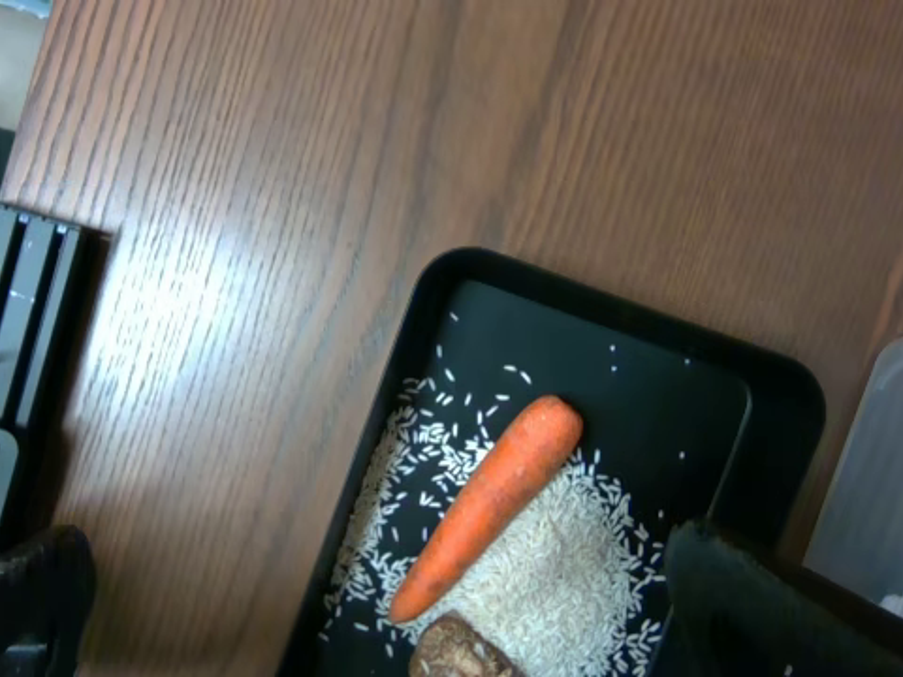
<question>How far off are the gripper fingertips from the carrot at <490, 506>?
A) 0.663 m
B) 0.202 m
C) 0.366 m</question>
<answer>B</answer>
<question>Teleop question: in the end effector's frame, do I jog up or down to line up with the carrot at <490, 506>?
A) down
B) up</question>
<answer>A</answer>
